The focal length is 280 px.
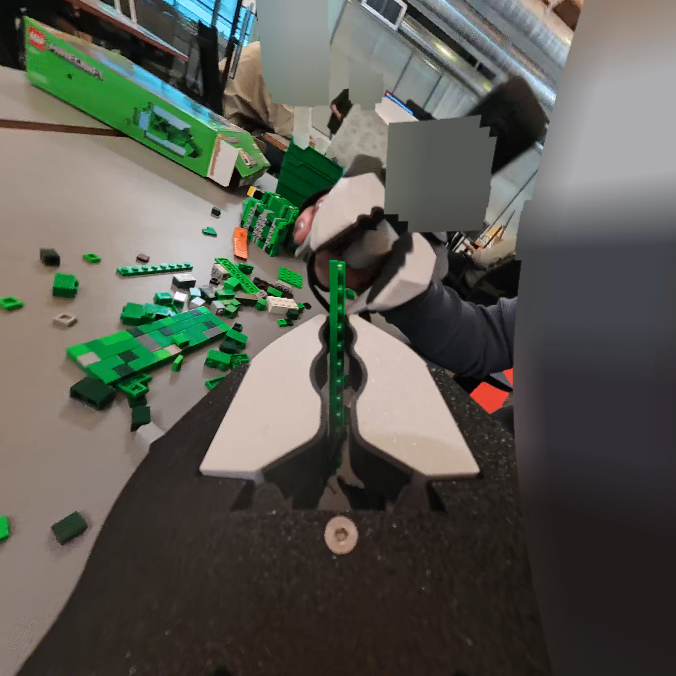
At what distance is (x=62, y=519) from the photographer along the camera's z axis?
4.37 inches

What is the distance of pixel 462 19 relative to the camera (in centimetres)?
372.5

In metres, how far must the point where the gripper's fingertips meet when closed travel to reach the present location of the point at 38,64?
0.636

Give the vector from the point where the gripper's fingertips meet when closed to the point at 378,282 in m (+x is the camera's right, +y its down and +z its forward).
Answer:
(0.022, -0.022, 0.013)

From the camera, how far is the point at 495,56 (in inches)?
154.43

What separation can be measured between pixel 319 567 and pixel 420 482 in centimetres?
2.7

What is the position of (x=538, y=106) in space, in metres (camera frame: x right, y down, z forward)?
(0.118, -0.136, 0.167)

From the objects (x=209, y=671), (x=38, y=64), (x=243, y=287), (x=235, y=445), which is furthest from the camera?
(x=38, y=64)

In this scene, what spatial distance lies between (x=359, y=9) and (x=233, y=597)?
290.01 inches

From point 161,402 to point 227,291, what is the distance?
0.412 feet

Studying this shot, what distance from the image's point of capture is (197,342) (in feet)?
0.680

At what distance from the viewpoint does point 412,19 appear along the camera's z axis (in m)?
4.621

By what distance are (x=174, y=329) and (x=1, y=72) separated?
0.552 meters

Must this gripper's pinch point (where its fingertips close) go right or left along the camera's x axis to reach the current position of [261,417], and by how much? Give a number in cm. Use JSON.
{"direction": "left", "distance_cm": 2.1}

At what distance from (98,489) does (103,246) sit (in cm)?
20.8

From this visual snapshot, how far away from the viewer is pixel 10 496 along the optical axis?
0.364ft

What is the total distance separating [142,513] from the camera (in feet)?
0.183

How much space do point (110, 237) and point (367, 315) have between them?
0.795 ft

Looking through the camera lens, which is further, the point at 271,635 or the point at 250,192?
the point at 250,192

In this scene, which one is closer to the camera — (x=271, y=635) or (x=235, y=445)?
(x=271, y=635)

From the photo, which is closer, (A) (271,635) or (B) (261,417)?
(A) (271,635)

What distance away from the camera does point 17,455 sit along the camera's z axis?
120mm

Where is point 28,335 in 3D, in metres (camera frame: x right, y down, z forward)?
(-0.173, -0.001, 0.158)

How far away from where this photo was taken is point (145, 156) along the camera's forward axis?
17.21 inches

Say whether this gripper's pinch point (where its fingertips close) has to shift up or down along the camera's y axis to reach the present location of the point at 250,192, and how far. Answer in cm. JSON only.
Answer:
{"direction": "up", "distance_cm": 24.6}

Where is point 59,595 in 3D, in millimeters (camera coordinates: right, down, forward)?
(-98, 90, 99)

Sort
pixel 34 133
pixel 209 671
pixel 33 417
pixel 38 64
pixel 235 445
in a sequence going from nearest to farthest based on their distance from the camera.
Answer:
1. pixel 209 671
2. pixel 235 445
3. pixel 33 417
4. pixel 34 133
5. pixel 38 64
